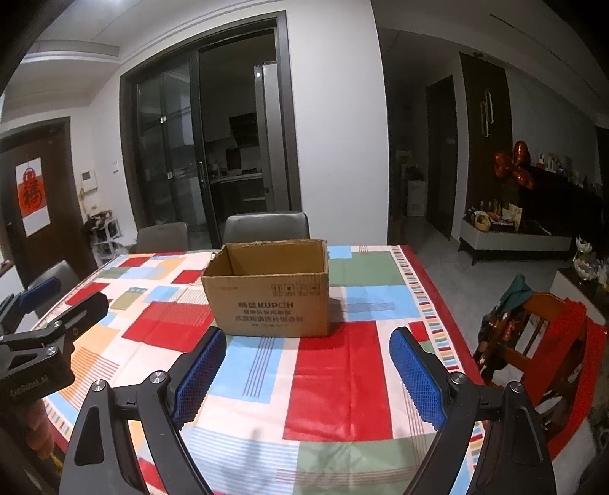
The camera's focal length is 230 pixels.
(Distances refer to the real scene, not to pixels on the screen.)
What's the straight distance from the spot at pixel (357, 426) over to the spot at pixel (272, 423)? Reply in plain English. Straight-line distance, the spot at pixel (357, 426) to the spot at pixel (272, 423): 0.13 m.
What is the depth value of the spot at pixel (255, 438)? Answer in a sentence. From the viewpoint of this photo, the spot at pixel (255, 438) is 0.26 m away.
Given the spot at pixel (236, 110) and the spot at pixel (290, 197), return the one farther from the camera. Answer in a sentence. In this photo, of the spot at pixel (236, 110) and the spot at pixel (290, 197), the more distant one is the spot at pixel (236, 110).
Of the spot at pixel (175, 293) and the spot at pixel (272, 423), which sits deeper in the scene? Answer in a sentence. Of the spot at pixel (175, 293) and the spot at pixel (272, 423), the one sitting further away is the spot at pixel (175, 293).
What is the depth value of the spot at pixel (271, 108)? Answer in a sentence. The picture puts the spot at pixel (271, 108) at a depth of 1.41 m.
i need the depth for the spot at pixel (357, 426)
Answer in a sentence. Seen from the camera, the spot at pixel (357, 426) lies at a depth of 0.27 m.
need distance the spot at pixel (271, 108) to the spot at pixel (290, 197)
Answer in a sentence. A straight line from the spot at pixel (271, 108) to the spot at pixel (290, 197) would be 0.69 m long.
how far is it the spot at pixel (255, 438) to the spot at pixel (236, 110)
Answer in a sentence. The straight-line distance between the spot at pixel (255, 438) and the spot at pixel (236, 110) is 3.96 m.
